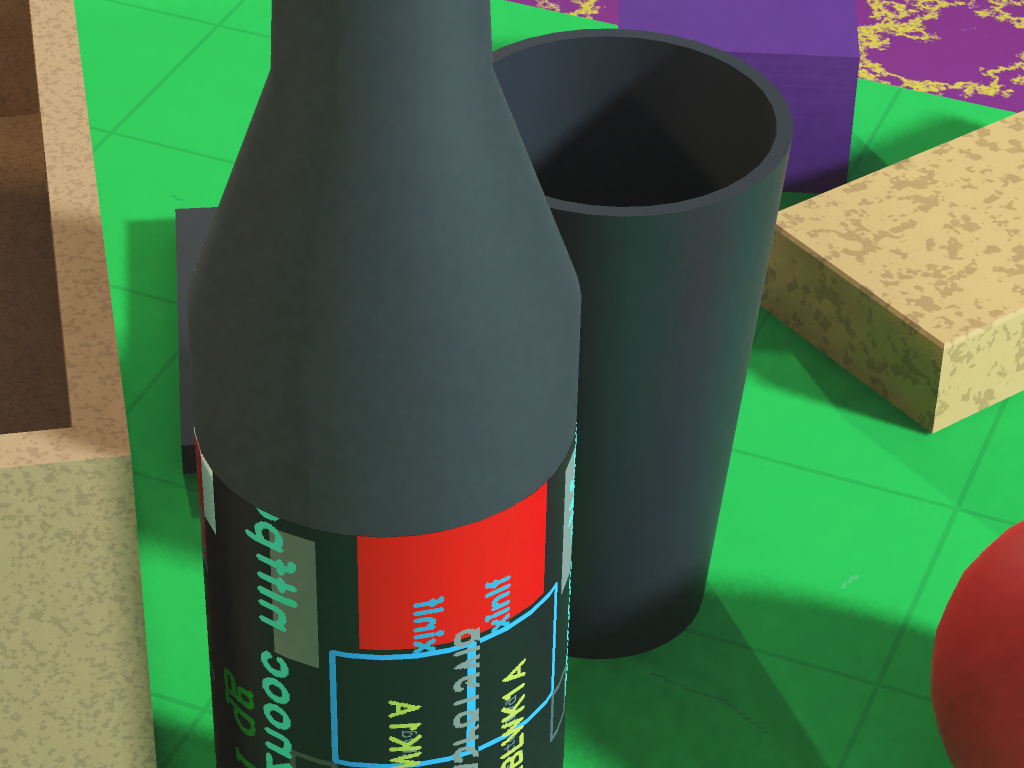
Along the camera's viewing axis, the cup at 651,299 is 50.4 cm out.
Depth-wise, point 982,90 exceeds point 620,210 by 162.9 cm.
Checking point 549,566 against point 179,528, the one with less depth is point 549,566.
In camera coordinates, point 379,518 has a depth of 41.6 cm.
